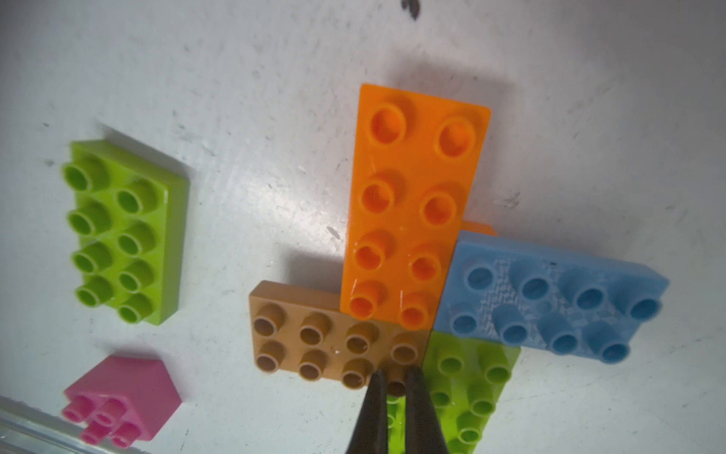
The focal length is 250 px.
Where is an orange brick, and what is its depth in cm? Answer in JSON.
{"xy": [419, 136], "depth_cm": 6.4}
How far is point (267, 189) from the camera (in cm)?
8.8
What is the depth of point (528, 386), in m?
0.113
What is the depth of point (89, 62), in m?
0.078
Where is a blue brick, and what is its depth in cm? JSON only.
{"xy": [560, 301], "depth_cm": 7.7}
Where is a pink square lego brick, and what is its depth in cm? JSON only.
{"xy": [124, 398], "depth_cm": 11.6}
